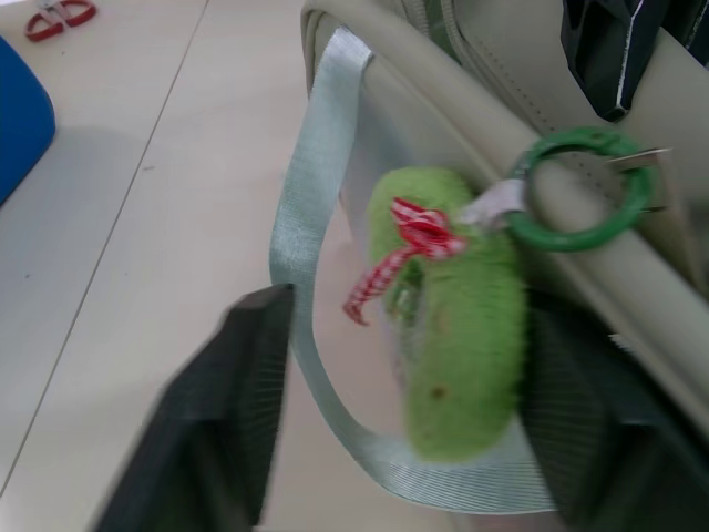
At which pixel can you see a pale strap, and how far away, in millimetres?
<305, 254>, 137 millimetres
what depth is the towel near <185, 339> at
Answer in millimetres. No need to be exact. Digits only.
No towel visible.
Please tell me the depth of the green plush keychain near <461, 323> as seen from the camera. Answer in millimetres. No need to be exact. Digits only.
77
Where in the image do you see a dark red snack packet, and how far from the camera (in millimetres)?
Not visible.
